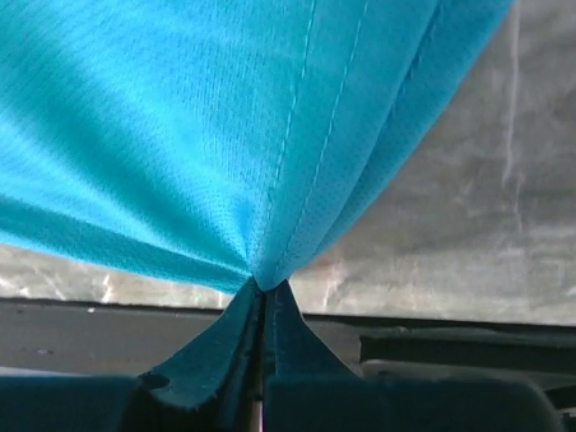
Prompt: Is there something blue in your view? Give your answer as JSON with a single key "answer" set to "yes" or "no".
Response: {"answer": "yes"}

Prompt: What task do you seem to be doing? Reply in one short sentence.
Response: I seem to be handling a piece of cloth, perhaps to move or fold it.

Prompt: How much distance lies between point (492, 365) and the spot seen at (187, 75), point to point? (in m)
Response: About 0.153 meters apart.

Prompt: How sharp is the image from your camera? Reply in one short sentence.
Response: The image is somewhat soft and blurry, though the stitching can still be made out.

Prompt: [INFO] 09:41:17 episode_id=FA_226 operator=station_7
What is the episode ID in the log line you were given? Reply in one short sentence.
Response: The episode ID is FA_226.

